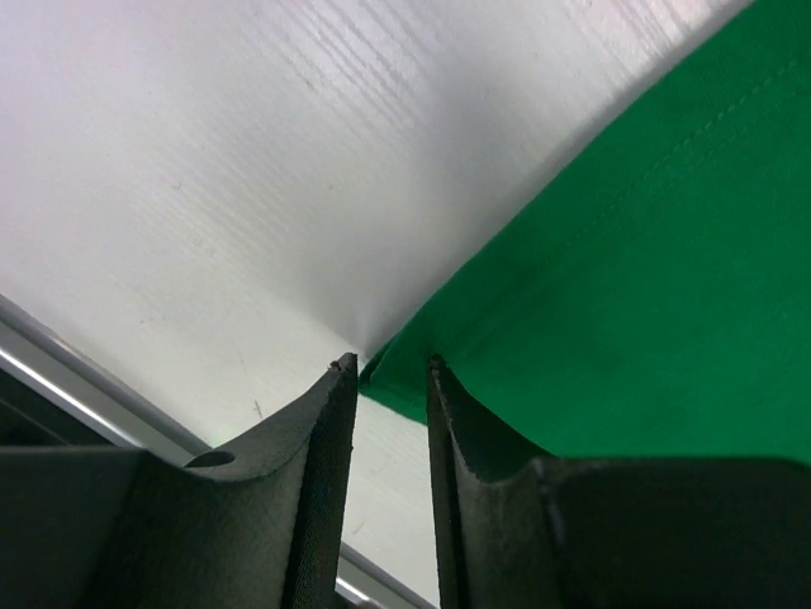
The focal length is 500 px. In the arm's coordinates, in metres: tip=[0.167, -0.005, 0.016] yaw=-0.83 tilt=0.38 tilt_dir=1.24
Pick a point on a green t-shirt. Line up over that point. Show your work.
Green t-shirt: pixel (631, 320)
Going straight down, the gripper lands at: (393, 371)
Gap right in the image ~ 0.066 m
Gap up in the image ~ 0.028 m
Image right, in the arm's axes = (cos(yaw), sin(yaw)) = (cos(-0.83), sin(-0.83)) = (0.675, -0.738)
Image up, in the arm's axes = (-sin(yaw), cos(yaw)) = (0.738, 0.675)
Move = gap right * image right + gap up * image up = 0.066 * (0.675, -0.738) + 0.028 * (0.738, 0.675) = (0.065, -0.030) m
New position = tip + move = (0.167, -0.005) + (0.065, -0.030) = (0.232, -0.035) m
Distance to move = sqrt(0.065**2 + (-0.030)**2) = 0.072 m
Lined up before moving (within 0.02 m)? 0.072 >= 0.02, so no
